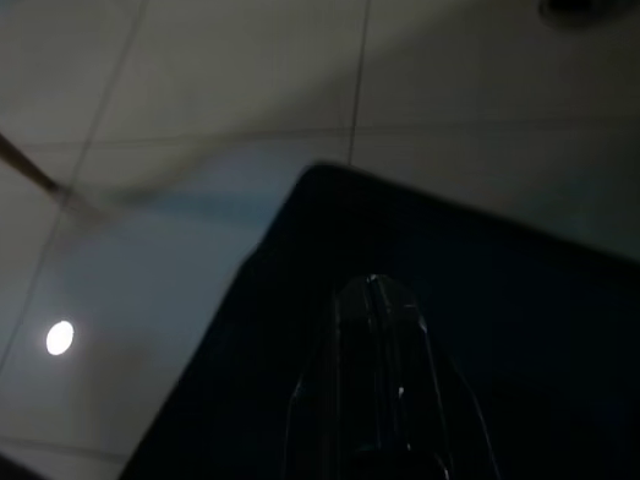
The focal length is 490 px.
- Please report the distance between the lens and the point at (242, 170). Report lengths in millimetres. Roughly is fine. Leave out the unit.
= 873
- what is distance of the point at (556, 45) to the camera
Report lengths in millimetres. Roughly is fine. Leave out the unit.
= 846
- Looking at this photo, what's the depth of the point at (574, 78) in millimetres? Roughly is fine. Leave out the unit.
= 819
